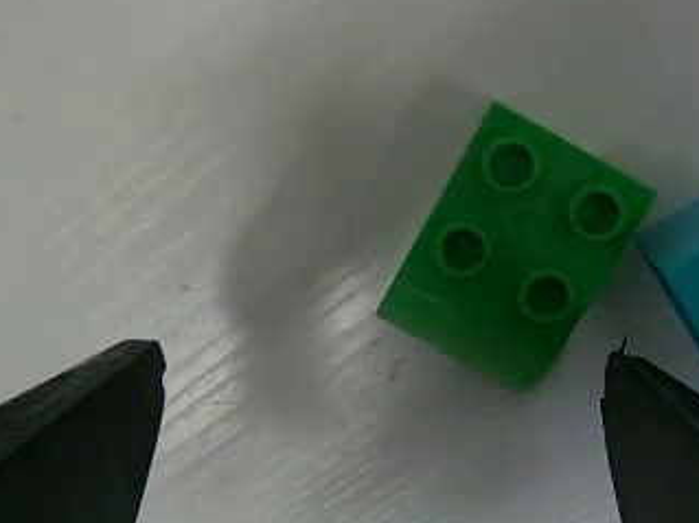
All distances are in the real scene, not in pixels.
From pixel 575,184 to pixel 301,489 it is 0.088 m.
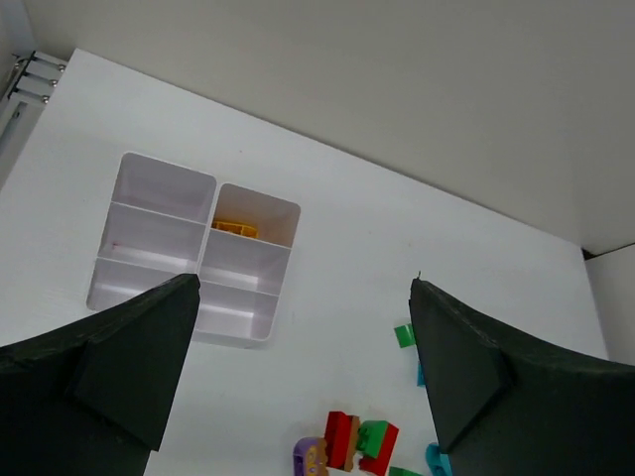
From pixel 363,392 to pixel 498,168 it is 0.464 m.
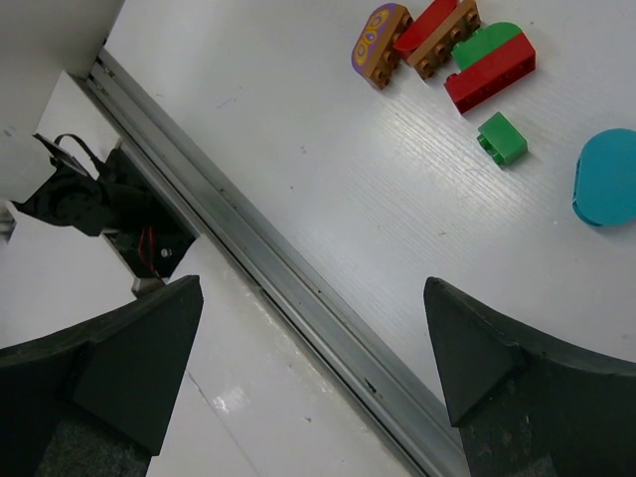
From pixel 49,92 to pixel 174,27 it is 0.273 m.
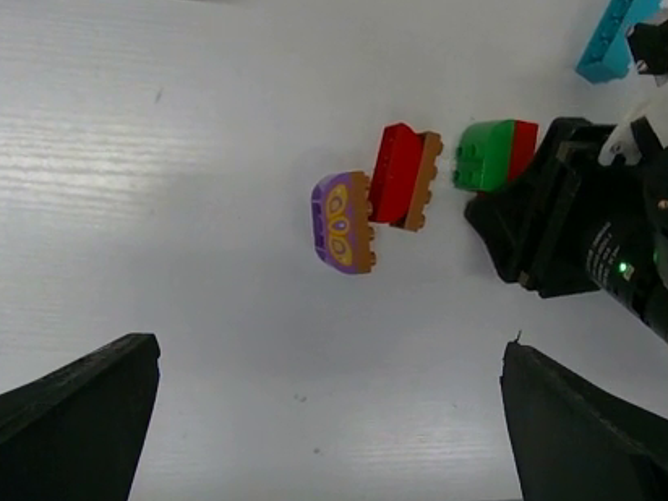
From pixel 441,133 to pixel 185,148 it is 0.170 m.
